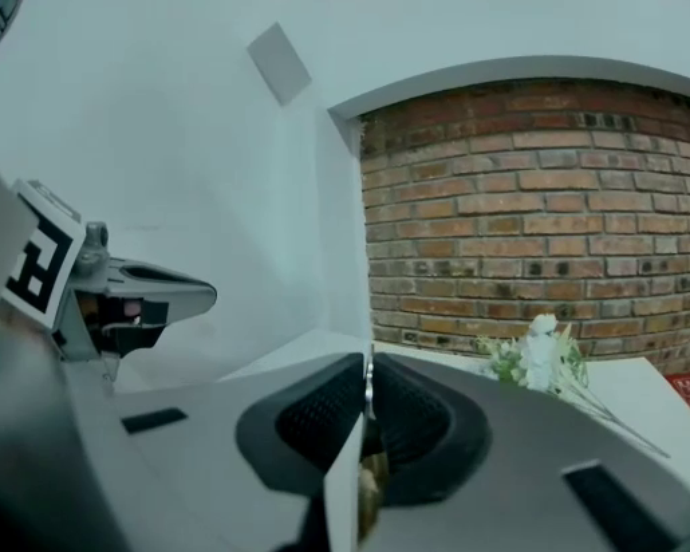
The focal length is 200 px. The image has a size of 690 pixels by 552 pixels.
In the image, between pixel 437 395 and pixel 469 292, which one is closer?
pixel 437 395

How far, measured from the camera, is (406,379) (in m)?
0.079

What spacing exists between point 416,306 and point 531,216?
1.402ft

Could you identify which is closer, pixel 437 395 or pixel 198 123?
pixel 437 395

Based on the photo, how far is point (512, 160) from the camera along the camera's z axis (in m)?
0.382

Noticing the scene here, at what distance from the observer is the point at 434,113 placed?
1.513 ft

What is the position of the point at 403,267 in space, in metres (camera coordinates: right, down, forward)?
(0.187, -0.026, 0.623)

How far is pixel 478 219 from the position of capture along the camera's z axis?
470 millimetres

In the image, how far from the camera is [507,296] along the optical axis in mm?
465

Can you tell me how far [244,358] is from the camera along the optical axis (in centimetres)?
51.2

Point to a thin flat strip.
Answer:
(345, 489)

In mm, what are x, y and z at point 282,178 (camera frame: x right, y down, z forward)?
(-197, -291, 564)

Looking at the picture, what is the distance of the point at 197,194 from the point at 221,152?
13.4 centimetres

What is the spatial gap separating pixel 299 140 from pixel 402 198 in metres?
0.360

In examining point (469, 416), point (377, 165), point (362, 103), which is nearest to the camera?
point (469, 416)

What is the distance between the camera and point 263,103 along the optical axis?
0.487 metres

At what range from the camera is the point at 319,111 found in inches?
18.92

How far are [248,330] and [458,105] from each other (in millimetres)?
884
